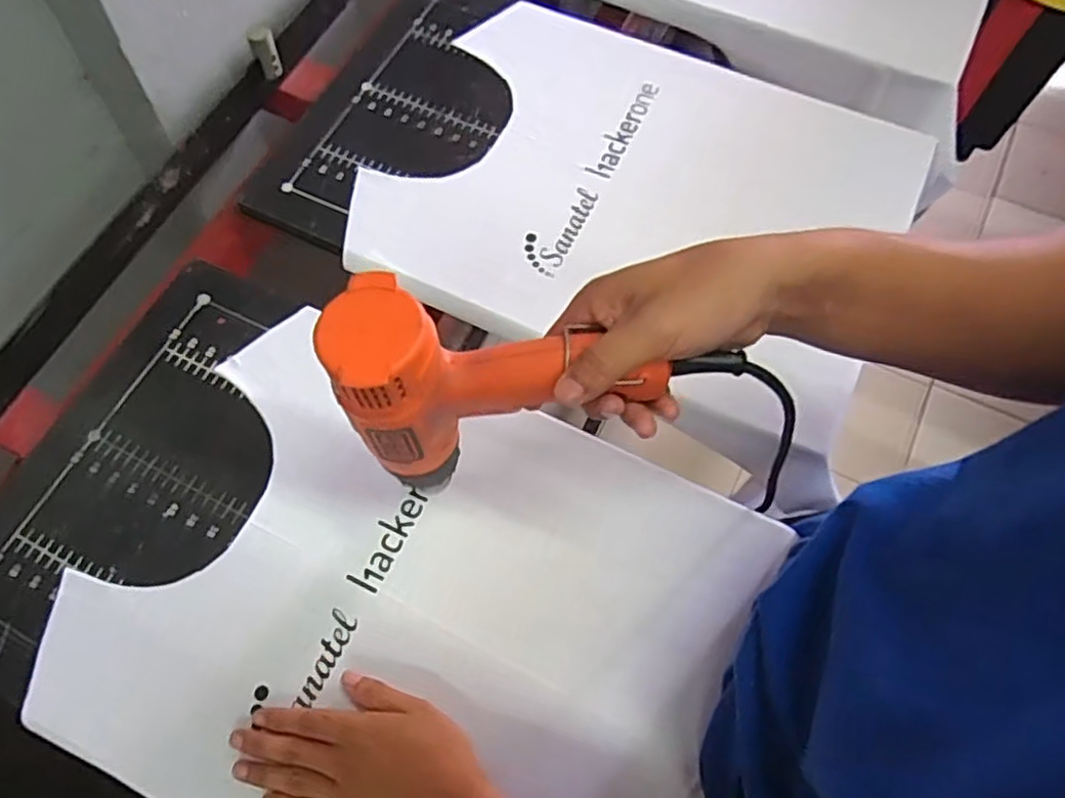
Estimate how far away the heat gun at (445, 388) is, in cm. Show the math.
Opposite edges: (328, 304), (662, 399)
True size ~ 20.5 cm
Size in pixels = sqrt((662 - 328)**2 + (399 - 304)**2) = 347 px
Focal length ~ 690 px
Depth = focal length * true size / size in pixels = 690 * 20.5 / 347 = 40.8 cm
